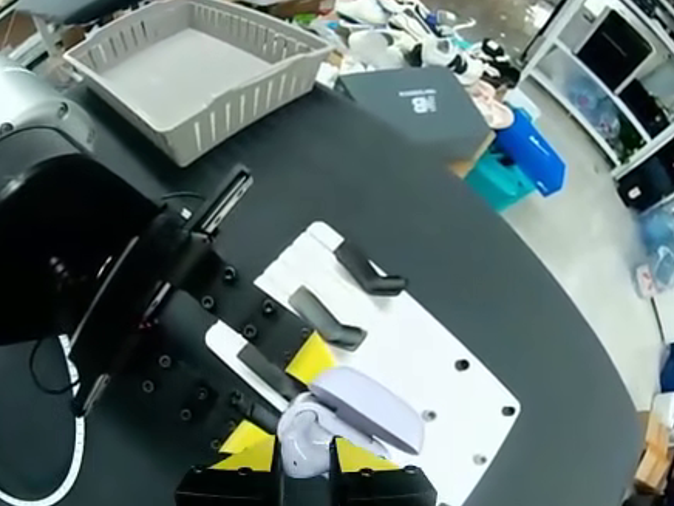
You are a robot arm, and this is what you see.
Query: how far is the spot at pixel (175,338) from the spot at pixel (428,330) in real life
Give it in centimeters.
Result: 23.7
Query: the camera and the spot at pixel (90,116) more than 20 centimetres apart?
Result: yes
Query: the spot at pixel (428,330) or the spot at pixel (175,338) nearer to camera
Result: spot at pixel (175,338)
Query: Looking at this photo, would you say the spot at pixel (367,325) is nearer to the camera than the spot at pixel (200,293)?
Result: no
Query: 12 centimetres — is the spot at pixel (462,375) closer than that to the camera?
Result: no
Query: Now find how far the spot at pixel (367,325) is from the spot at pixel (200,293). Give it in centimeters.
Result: 19.5
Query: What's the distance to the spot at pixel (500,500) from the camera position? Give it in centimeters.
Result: 24.9
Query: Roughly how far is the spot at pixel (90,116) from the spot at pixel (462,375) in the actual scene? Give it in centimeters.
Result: 57.9
